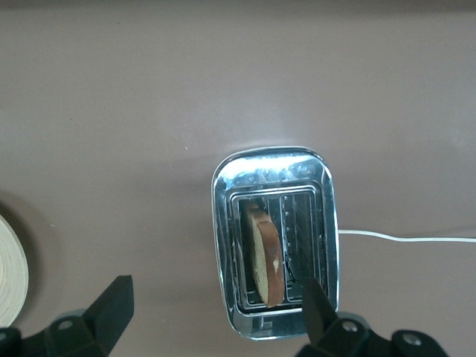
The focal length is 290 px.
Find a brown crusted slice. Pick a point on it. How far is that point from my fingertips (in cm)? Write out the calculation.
Where the fingertips would meet: at (220, 284), depth ~ 16.4 cm
Brown crusted slice: at (266, 256), depth ~ 31.2 cm
Ahead = object depth - fingertip depth = 31.2 - 16.4 = 14.8 cm
Right of the fingertips ~ 4.0 cm
Down from the fingertips ~ 2.4 cm
Total distance = sqrt(ahead**2 + right**2 + down**2) = sqrt(14.8**2 + 4.0**2 + 2.4**2) = 15.5 cm
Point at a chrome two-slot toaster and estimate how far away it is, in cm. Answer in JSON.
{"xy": [324, 223], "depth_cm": 35.8}
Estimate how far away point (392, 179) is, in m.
0.539
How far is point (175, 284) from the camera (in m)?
0.555
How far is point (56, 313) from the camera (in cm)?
55.8
